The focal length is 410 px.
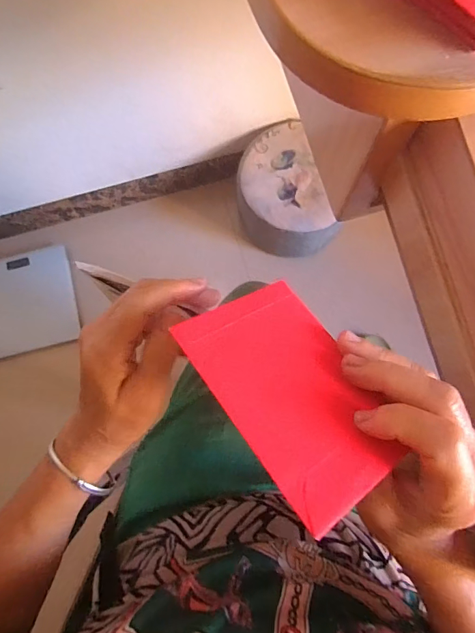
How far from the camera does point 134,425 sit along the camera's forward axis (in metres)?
0.25

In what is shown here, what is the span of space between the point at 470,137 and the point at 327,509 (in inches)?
8.42

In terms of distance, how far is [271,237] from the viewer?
1.02m

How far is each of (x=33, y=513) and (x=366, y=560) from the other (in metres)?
0.27

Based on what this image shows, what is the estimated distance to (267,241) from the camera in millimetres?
1033

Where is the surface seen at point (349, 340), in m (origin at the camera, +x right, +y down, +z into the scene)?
(0.059, 0.012, 0.216)

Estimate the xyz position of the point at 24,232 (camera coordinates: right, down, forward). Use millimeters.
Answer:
(-569, -226, 1091)

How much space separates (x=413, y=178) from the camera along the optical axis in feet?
0.93

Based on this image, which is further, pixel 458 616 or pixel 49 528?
pixel 49 528

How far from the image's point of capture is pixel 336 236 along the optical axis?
973 mm

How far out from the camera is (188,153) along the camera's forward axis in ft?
3.11

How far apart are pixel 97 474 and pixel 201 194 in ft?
2.98

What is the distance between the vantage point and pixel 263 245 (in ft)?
3.43

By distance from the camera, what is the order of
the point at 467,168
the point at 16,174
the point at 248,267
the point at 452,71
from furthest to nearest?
1. the point at 248,267
2. the point at 16,174
3. the point at 467,168
4. the point at 452,71

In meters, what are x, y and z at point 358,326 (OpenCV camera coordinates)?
(0.297, 0.024, 0.997)

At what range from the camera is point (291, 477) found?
175 mm

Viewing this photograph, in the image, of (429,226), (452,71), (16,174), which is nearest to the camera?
(452,71)

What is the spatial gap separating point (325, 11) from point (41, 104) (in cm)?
73.4

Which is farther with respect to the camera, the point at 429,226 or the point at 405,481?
the point at 429,226

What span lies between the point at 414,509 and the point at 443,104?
0.20 meters

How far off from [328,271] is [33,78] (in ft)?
2.37

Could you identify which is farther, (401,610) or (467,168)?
(401,610)

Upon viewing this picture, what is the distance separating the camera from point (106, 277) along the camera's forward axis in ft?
0.96
